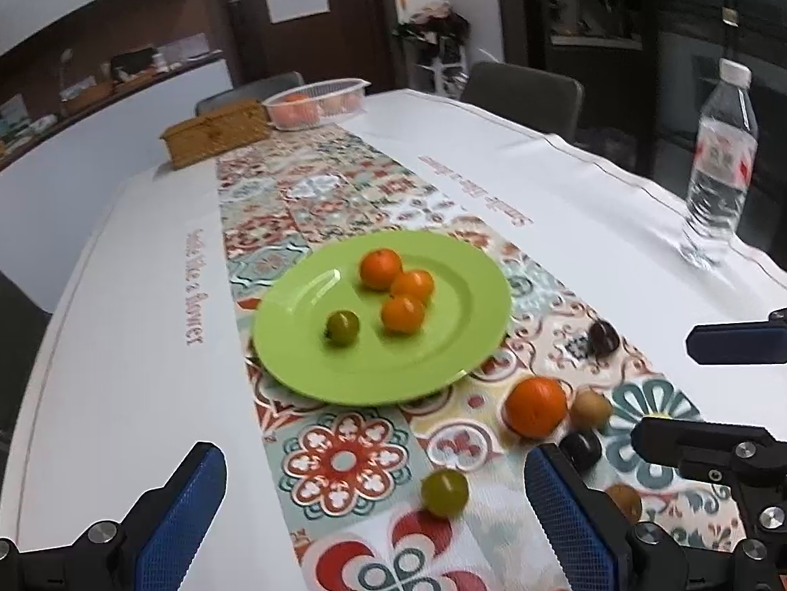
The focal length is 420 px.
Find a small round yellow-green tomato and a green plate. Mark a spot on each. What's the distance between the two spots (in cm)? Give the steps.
Small round yellow-green tomato: pixel (446, 493), depth ~ 21.8 cm
Green plate: pixel (381, 370), depth ~ 31.1 cm
Offset in the image plane ~ 7.0 cm
Depth offset = 31.1 - 21.8 = 9.3 cm
Distance = sqrt(offset in the image plane**2 + depth offset**2) = sqrt(7.0**2 + 9.3**2) = 11.6 cm
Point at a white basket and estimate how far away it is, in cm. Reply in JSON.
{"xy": [332, 99], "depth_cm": 89.5}
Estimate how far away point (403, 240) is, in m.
0.419
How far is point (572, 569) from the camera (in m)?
0.075
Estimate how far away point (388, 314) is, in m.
0.328
